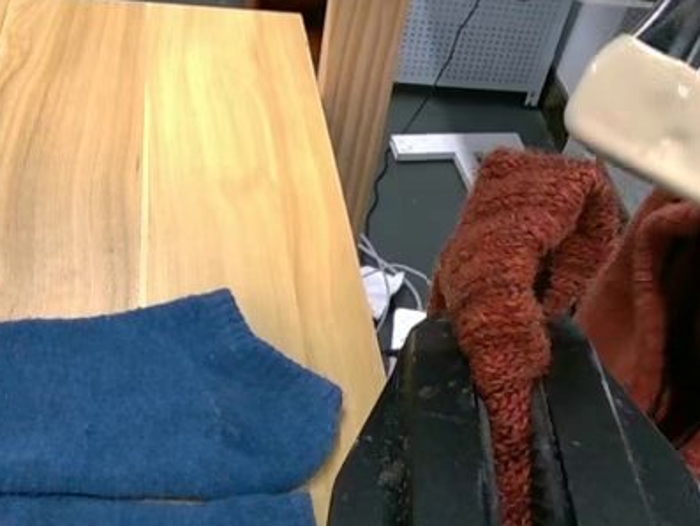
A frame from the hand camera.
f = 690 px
**Which is closer to the camera if you compare the rust red sock at pixel <510, 293> and the surface at <275, 364>?**
The rust red sock at pixel <510, 293>

**What is the distance between the camera and the surface at <254, 352>?**
Approximately 12.2 inches

**Work out whether the surface at <154, 85> or the surface at <92, 525> is the more distant one.**
The surface at <154, 85>

**how far the surface at <154, 85> from the rust red sock at pixel <510, 293>**
Approximately 16.7 inches

**Estimate how far from the lens the surface at <455, 435> is.**
Approximately 2.6 inches

